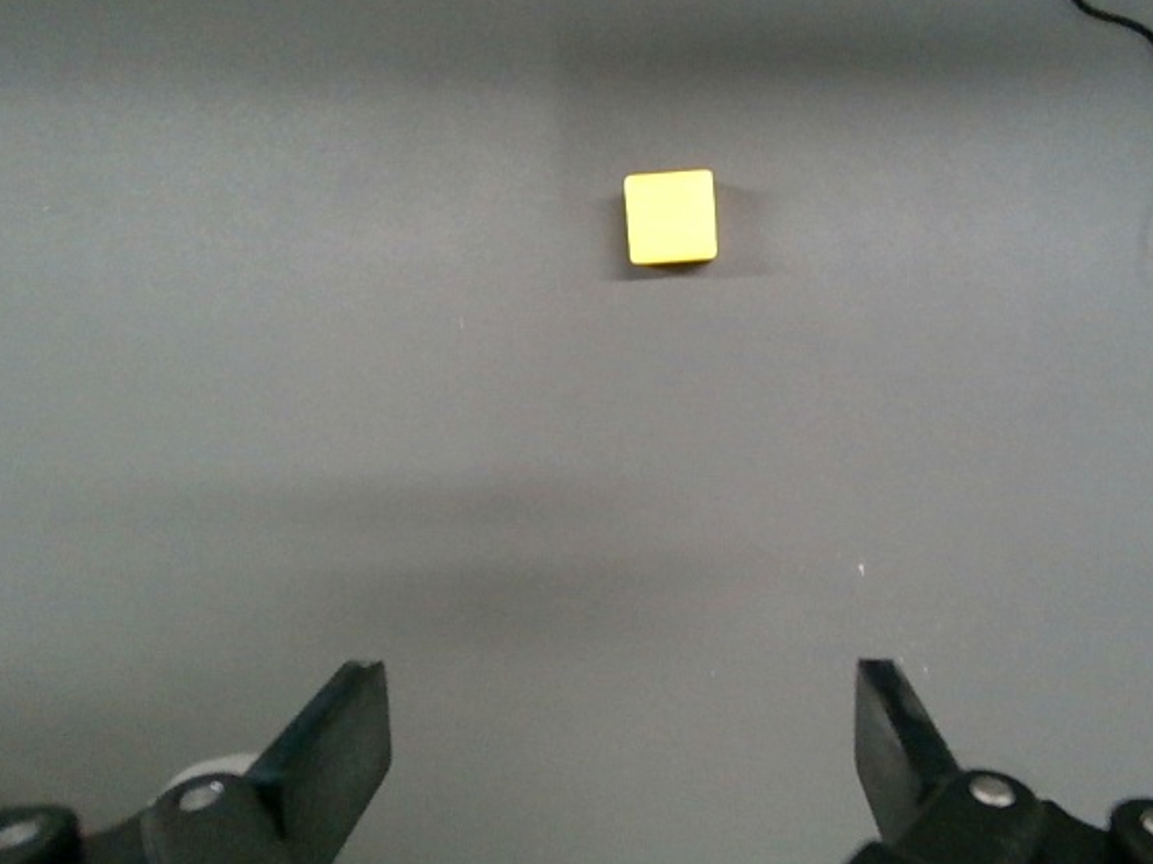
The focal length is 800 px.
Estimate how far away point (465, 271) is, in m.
0.51
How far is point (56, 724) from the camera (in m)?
0.57
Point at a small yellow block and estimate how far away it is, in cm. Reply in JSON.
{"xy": [668, 205], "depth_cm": 45.4}
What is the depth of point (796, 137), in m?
0.49
